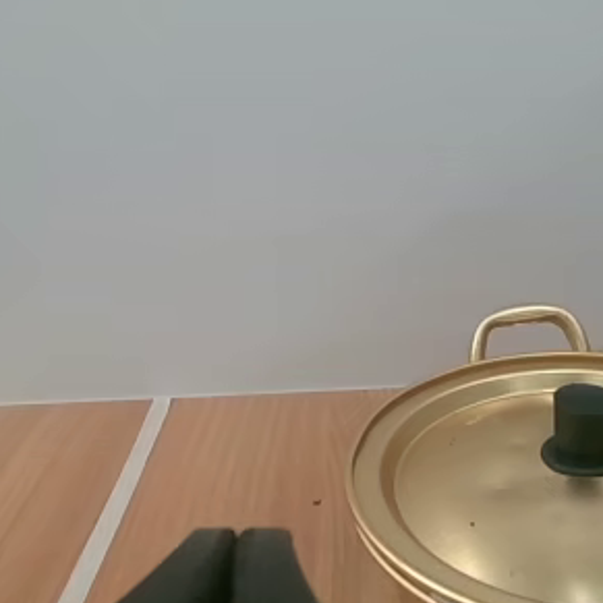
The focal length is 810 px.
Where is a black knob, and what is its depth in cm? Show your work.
Pixel: (581, 448)
Endpoints: (581, 384), (581, 475)
Span in the image = 475 − 384 = 91 px
Physical span ≈ 3.1 cm
Depth = focal length × physical span ÷ span in the image = 810 × 3.1 ÷ 91 = 27.6 cm
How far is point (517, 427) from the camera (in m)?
0.311
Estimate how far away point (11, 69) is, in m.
0.429
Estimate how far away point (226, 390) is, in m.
0.515
